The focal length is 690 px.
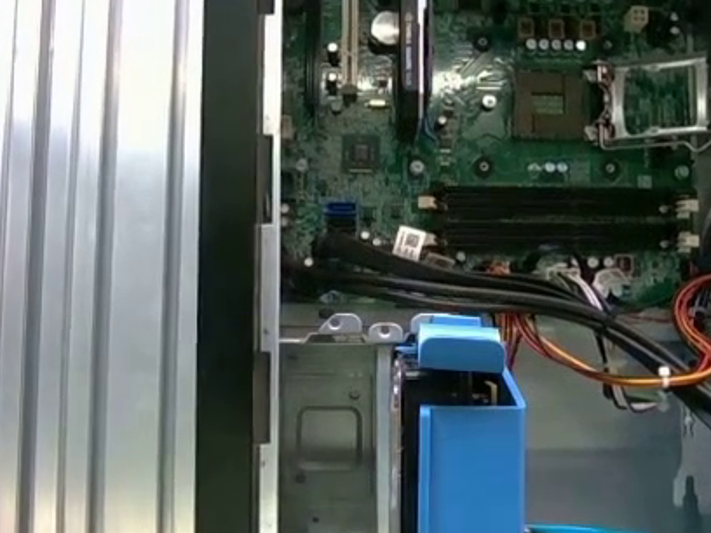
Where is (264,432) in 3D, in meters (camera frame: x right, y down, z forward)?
(-0.031, 0.057, 0.238)

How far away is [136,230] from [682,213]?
0.316 metres

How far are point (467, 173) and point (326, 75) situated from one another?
98 millimetres

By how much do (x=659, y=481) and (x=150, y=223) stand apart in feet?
1.113

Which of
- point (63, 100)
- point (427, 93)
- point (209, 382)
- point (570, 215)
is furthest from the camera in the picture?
point (63, 100)

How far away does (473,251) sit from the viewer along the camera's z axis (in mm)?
389

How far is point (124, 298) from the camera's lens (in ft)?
1.342

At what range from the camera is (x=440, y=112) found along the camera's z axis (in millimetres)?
404

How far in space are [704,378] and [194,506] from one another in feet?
0.747

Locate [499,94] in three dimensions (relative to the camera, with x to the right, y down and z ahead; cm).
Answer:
(8.5, -10.1, 40.4)

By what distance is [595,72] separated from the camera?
403 millimetres

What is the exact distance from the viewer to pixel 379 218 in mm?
396

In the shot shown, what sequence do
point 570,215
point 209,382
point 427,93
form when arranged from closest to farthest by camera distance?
1. point 209,382
2. point 427,93
3. point 570,215

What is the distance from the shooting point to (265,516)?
0.235 m

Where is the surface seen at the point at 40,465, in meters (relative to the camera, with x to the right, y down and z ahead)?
(-0.180, 0.115, 0.402)

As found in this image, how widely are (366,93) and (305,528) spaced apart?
25.3cm

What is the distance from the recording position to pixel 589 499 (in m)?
0.396

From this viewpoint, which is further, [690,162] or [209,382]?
[690,162]

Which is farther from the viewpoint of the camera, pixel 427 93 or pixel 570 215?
pixel 570 215

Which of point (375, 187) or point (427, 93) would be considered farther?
point (375, 187)

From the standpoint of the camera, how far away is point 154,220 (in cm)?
41.3

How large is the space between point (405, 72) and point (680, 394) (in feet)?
0.659

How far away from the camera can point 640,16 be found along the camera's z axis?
0.397m
